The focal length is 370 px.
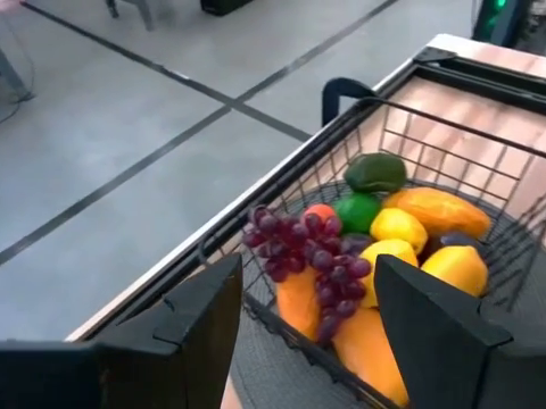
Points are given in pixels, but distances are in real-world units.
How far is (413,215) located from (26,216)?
191.6 cm

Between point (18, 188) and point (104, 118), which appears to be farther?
point (104, 118)

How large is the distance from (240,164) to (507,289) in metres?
1.537

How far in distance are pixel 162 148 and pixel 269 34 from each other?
4.595 feet

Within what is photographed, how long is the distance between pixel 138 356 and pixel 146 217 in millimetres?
1719

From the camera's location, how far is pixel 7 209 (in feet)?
5.977

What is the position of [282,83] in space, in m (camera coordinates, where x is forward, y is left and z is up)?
(2.314, -0.063, 0.759)

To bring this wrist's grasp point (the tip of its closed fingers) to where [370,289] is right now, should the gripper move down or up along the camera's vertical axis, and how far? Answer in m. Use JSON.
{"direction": "down", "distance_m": 0.055}

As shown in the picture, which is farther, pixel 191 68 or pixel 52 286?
pixel 191 68

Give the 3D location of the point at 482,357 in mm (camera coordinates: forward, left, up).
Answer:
(59, -35, -25)

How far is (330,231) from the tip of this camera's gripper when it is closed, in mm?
237

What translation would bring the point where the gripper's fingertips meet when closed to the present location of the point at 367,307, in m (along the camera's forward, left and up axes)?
(0.221, -0.073, -0.073)

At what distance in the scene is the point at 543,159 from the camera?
491 millimetres

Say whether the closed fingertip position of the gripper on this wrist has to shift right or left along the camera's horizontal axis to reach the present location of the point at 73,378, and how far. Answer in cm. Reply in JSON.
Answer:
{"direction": "left", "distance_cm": 3.2}

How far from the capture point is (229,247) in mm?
459

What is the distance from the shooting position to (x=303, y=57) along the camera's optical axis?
2518 mm

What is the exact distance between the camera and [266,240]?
1.089ft

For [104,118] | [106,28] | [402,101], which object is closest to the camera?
[402,101]

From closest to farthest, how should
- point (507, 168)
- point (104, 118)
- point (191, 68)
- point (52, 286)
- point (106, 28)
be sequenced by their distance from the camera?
point (507, 168) → point (52, 286) → point (104, 118) → point (191, 68) → point (106, 28)

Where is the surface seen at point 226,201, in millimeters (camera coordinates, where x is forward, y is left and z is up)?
(1667, 205, 12)

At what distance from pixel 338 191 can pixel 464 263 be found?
0.209 metres

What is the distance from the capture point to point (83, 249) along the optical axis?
159.5cm

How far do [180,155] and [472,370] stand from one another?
77.44 inches

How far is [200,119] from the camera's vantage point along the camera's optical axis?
2138 mm

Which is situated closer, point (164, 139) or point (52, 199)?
point (52, 199)

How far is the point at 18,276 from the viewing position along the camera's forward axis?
1.543m

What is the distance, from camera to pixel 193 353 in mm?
61
